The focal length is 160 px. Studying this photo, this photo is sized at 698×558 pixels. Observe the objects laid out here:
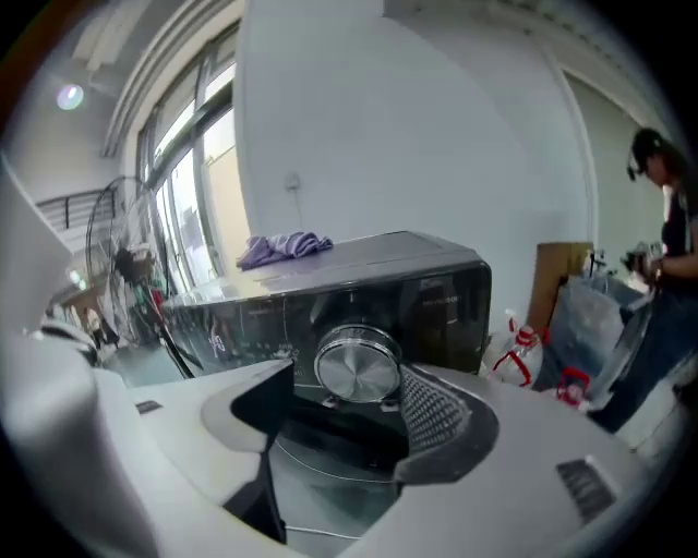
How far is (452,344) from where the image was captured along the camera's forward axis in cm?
10.6

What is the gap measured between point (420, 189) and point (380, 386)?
32.60 inches

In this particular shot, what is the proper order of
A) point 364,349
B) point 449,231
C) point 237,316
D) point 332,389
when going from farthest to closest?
point 449,231
point 237,316
point 332,389
point 364,349

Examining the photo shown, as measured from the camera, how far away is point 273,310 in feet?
0.406

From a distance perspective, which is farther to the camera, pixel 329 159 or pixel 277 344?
pixel 329 159

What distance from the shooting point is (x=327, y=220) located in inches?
32.49

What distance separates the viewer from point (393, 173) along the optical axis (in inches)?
26.82

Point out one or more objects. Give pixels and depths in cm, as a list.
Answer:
- dial [357, 365]: 9.9 cm

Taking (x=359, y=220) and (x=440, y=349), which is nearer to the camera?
(x=440, y=349)

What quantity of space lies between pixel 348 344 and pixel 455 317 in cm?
7.6

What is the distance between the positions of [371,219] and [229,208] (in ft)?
4.436

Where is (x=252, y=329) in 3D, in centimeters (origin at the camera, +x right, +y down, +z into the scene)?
(-8.6, 4.5, 13.5)

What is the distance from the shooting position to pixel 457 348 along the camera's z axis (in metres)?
0.106

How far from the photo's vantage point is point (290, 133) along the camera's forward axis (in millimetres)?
700

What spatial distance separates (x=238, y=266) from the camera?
43.4cm

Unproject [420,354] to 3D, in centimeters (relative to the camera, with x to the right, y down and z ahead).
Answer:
(6.0, 6.0, 12.0)

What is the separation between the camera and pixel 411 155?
631 mm

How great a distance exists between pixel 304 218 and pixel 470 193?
0.855 m
